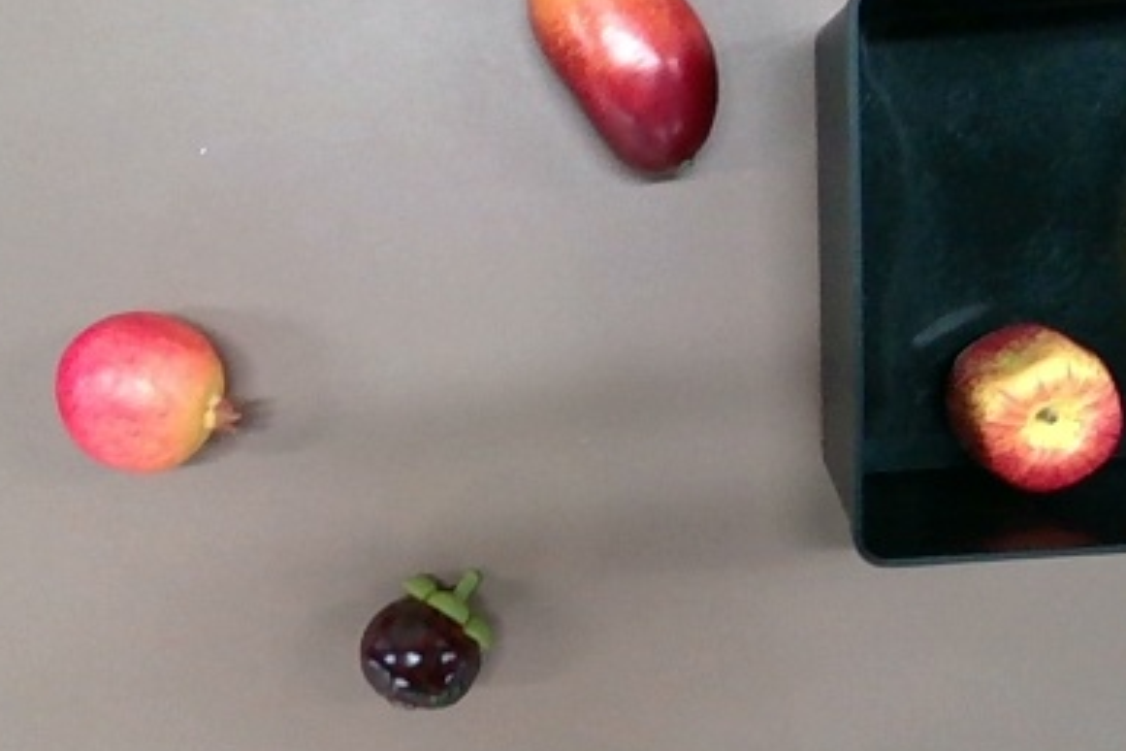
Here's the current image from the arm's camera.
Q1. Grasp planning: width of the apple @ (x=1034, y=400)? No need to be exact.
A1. 0.08 m.

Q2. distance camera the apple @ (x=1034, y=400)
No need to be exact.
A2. 0.50 m.

